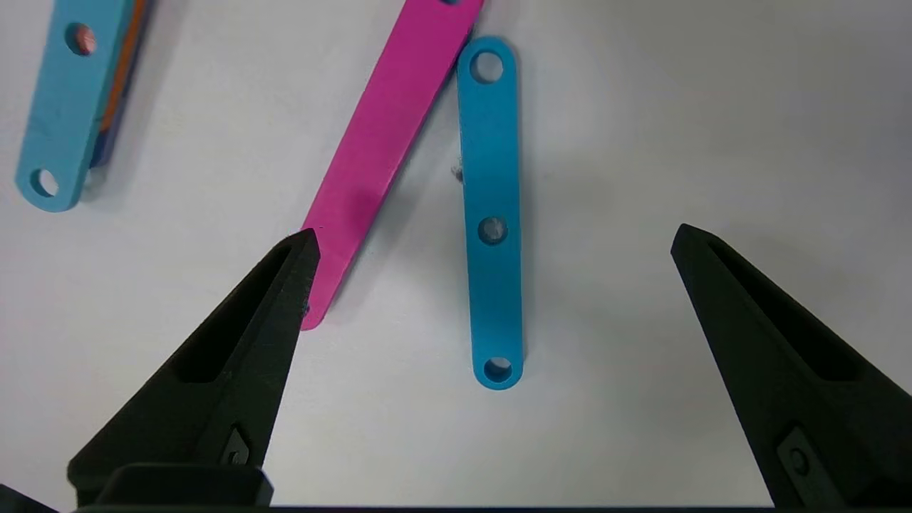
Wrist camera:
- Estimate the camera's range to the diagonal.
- 14.9 centimetres.
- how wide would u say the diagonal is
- 1.8 centimetres.
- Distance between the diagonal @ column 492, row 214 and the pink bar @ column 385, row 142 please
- 4.0 centimetres.
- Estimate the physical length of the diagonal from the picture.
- 11.5 centimetres.
